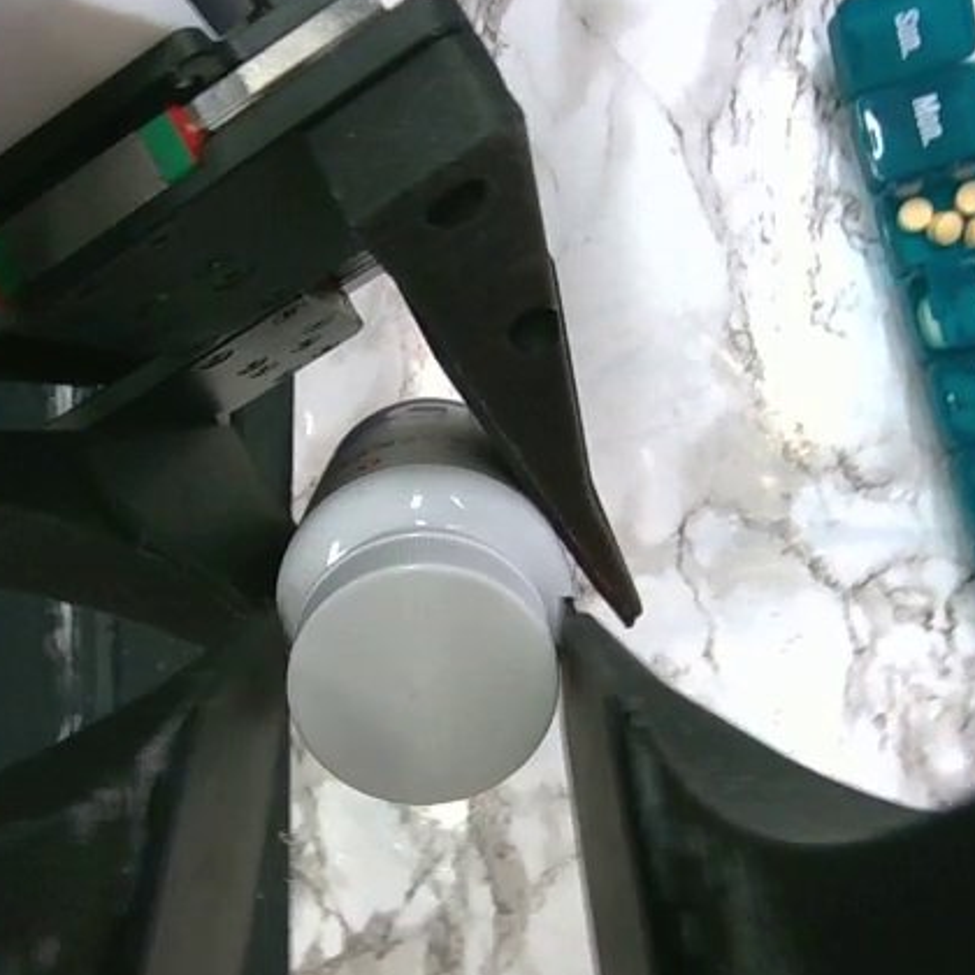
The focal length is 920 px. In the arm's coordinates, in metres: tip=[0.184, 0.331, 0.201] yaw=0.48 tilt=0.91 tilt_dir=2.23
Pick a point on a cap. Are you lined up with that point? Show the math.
Cap: at (421, 681)
Where the gripper would land, going straight down: (419, 633)
Offset right in the picture ≈ 0.004 m
Offset up in the picture ≈ -0.005 m
Picture right, in the arm's axes = (cos(yaw), sin(yaw)) = (cos(0.48), sin(0.48)) = (0.887, 0.462)
Picture up, in the arm's axes = (-sin(yaw), cos(yaw)) = (-0.462, 0.887)
Move = offset right · picture right + offset up · picture up = 0.004 · (0.887, 0.462) + (-0.005) · (-0.462, 0.887) = (0.006, -0.003) m
Target = tip + move = (0.184, 0.331) + (0.006, -0.003) = (0.190, 0.328) m
Distance to move = √(0.006² + (-0.003)²) = 0.007 m
Lined up (within 0.02 m)? 0.007 < 0.02, so yes
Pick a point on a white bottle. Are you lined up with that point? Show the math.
White bottle: at (421, 590)
Where the gripper would land, going straight down: (419, 633)
Offset right in the picture ≈ 0.006 m
Offset up in the picture ≈ 0.009 m
Picture right, in the arm's axes = (cos(yaw), sin(yaw)) = (cos(0.48), sin(0.48)) = (0.887, 0.462)
Picture up, in the arm's axes = (-sin(yaw), cos(yaw)) = (-0.462, 0.887)
Move = offset right · picture right + offset up · picture up = 0.006 · (0.887, 0.462) + 0.009 · (-0.462, 0.887) = (0.001, 0.011) m
Target = tip + move = (0.184, 0.331) + (0.001, 0.011) = (0.185, 0.342) m
Distance to move = √(0.001² + 0.011²) = 0.011 m
Lined up (within 0.02 m)? 0.011 < 0.02, so yes
